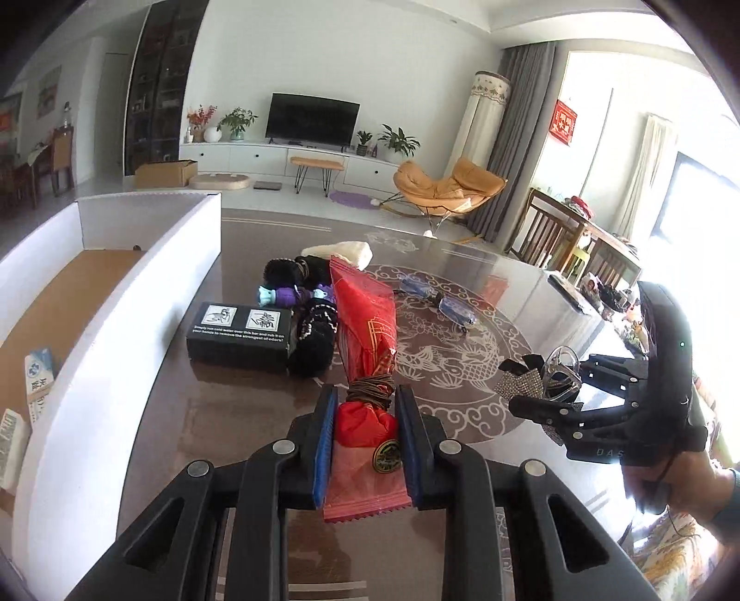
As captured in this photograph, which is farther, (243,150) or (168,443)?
(243,150)

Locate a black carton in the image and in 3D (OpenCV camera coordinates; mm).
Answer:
[241,335], at (-111, 13, 243)

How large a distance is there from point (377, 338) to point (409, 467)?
0.06 m

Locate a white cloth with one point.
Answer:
[347, 252]

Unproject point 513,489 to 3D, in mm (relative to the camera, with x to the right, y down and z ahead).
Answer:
(42, 47, 62)

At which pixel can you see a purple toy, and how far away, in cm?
[287,296], 32.8 cm

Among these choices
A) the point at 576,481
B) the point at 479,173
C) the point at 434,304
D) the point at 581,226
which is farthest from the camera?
the point at 479,173

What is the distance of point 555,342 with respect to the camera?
0.44 m

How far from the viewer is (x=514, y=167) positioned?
2129mm

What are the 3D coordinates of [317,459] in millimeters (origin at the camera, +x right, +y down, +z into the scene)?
(-13, 40, 75)

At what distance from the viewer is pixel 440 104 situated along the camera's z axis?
2260 mm

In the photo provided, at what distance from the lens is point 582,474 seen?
0.752 ft

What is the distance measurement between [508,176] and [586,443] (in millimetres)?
2842

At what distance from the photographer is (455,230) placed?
2.56 m

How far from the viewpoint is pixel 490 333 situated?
0.41m

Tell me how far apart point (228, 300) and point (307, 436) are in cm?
29.1

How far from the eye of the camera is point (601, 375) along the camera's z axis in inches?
7.54

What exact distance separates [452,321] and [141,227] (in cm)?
50.7

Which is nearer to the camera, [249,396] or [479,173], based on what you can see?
[249,396]

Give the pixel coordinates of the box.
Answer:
(139, 296)

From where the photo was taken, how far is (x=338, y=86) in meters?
2.08
